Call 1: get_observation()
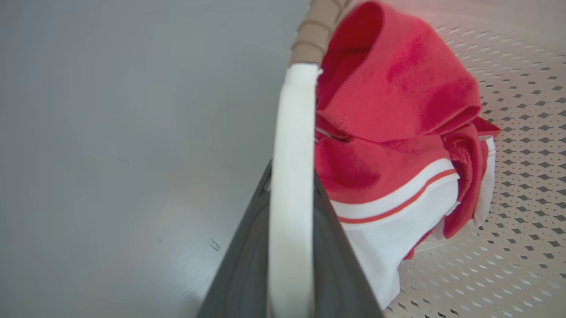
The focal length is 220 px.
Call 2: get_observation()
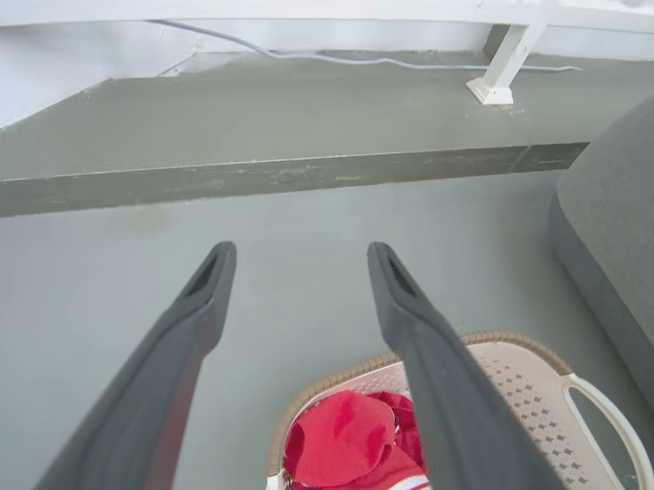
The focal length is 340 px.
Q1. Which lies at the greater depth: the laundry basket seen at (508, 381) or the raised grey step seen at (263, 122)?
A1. raised grey step

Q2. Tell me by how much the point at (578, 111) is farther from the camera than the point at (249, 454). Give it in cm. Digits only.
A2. 35.5

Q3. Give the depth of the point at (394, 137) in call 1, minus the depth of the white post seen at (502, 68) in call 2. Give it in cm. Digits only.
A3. -50.2

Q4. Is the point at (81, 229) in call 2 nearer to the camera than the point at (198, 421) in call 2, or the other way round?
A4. point at (198, 421) in call 2

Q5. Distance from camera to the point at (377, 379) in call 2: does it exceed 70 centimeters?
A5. No.

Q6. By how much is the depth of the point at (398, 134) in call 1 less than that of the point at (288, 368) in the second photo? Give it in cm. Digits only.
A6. 28.0

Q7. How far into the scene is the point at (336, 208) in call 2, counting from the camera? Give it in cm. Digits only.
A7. 56.0

